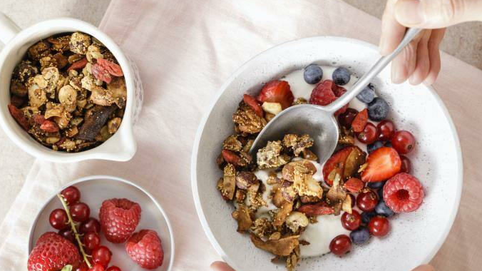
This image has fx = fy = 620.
Would the raspberry at [403, 192] go between two walls 5 cm apart?

yes

